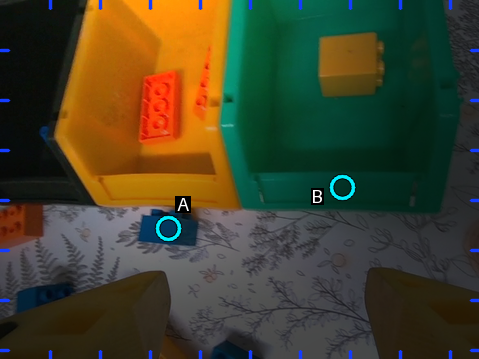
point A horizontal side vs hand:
Left.
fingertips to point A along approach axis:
11.6 centimeters.
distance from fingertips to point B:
10.7 centimeters.
